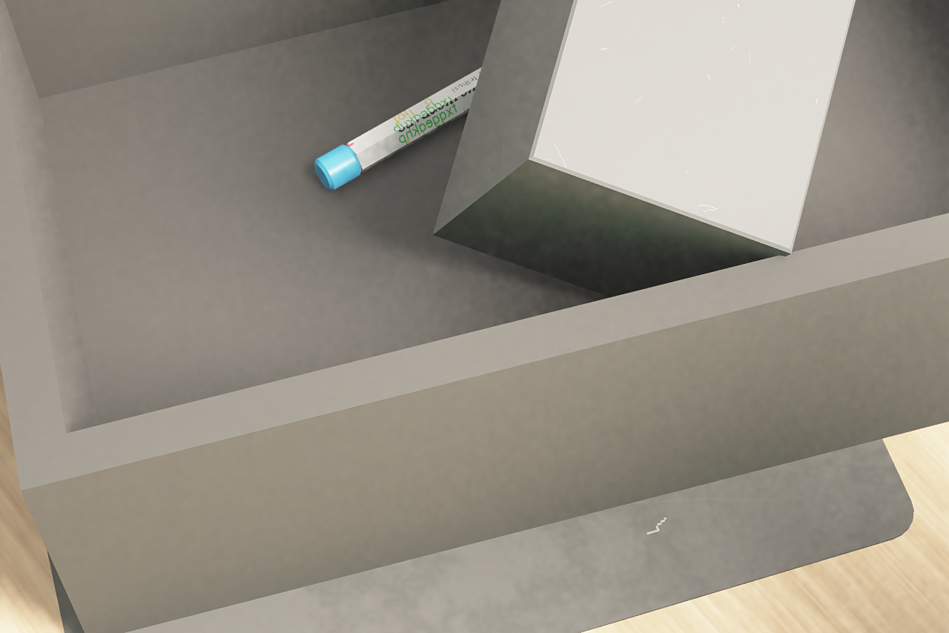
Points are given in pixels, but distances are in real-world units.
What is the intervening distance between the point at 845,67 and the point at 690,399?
155mm

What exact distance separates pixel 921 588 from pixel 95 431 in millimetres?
212

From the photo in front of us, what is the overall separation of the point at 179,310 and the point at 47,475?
0.402 ft

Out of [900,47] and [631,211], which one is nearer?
[631,211]

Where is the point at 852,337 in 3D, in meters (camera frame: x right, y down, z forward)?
(0.094, 0.005, 0.603)

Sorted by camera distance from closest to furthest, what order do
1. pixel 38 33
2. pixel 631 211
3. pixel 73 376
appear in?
pixel 631 211
pixel 73 376
pixel 38 33

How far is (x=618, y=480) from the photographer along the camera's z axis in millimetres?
629

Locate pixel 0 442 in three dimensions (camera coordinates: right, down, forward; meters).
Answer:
(-0.131, 0.035, 0.669)

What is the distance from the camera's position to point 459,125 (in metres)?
0.717

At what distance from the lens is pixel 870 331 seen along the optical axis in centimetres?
60.2

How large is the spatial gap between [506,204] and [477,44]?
135mm

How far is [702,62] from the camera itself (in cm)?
58.7

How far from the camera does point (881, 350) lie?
0.611 m

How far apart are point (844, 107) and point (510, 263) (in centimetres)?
11.0

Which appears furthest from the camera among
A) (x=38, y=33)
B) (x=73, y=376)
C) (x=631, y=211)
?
(x=38, y=33)

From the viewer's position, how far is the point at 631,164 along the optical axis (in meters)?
0.578

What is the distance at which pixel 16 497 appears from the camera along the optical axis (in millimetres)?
658

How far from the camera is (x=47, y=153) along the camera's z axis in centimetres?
72.1

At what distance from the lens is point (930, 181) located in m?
0.690

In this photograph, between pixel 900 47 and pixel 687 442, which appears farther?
pixel 900 47

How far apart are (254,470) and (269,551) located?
0.125 ft

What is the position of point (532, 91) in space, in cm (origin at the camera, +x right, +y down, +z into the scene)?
(1.4, -5.5, 59.2)

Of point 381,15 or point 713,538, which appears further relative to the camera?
point 381,15
